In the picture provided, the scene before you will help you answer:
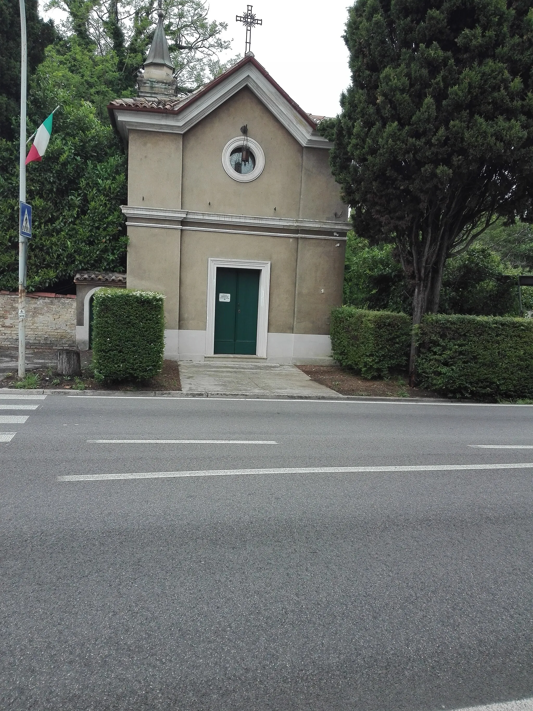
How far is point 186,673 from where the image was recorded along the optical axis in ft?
9.32

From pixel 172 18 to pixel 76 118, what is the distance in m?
18.0

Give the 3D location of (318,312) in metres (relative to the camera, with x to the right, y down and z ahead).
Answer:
(1.59, -1.31, 17.06)

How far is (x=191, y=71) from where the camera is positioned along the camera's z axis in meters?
33.7

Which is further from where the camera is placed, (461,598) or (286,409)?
(286,409)

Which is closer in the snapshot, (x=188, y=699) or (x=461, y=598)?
(x=188, y=699)

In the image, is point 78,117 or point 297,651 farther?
point 78,117

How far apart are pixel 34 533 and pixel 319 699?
106 inches

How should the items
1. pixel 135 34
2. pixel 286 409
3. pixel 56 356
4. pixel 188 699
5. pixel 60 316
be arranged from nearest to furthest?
pixel 188 699 → pixel 286 409 → pixel 56 356 → pixel 60 316 → pixel 135 34

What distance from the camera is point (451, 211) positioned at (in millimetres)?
13281

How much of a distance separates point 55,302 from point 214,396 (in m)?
8.58

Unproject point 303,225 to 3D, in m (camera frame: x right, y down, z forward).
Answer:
(1.09, -3.87, 16.55)

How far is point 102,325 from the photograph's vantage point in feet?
38.4

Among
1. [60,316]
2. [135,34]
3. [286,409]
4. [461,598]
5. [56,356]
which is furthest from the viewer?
[135,34]

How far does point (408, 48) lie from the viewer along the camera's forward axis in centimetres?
1226

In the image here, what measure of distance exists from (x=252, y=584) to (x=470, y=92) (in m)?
11.3

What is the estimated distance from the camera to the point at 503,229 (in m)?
39.8

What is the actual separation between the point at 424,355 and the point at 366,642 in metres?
10.8

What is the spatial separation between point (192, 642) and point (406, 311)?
1506 centimetres

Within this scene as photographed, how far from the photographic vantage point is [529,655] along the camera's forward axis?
10.4ft

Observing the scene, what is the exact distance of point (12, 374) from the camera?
12359mm

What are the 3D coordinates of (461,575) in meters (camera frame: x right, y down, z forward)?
(1.41, 1.59, 4.04)

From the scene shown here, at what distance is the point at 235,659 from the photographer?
2969 millimetres
